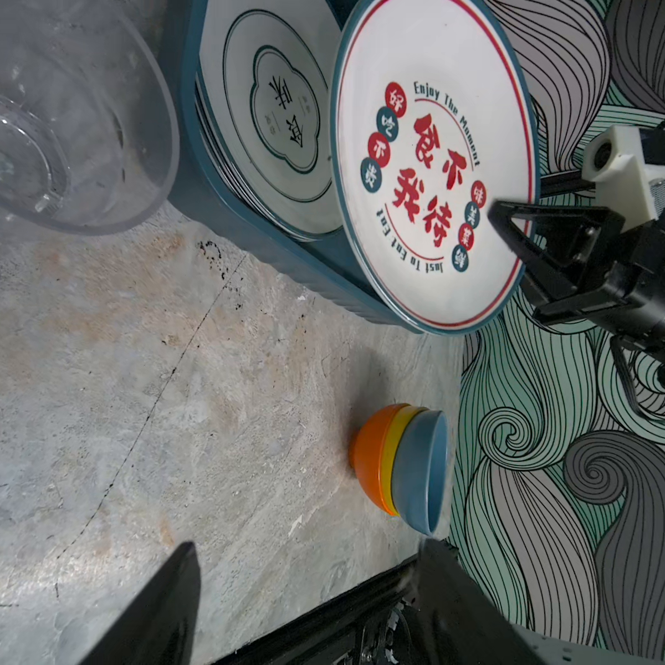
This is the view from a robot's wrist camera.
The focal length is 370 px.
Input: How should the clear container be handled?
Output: Hold it steadily by its sides and avoid squeezing or dropping it, as it may crack.
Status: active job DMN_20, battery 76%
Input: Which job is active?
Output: DMN_20
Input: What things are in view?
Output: In view are decorated plates, a blue tray or rack, a clear round container, a stack of small colored bowls, black gripper parts and a wavy-patterned backdrop.
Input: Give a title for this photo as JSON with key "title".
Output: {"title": "Robot Gripper at a Plate Rack"}
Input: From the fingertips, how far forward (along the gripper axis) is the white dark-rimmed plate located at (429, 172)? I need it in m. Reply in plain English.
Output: The axial distance from the jaws to the white dark-rimmed plate located at (429, 172) is 0.202 metres.
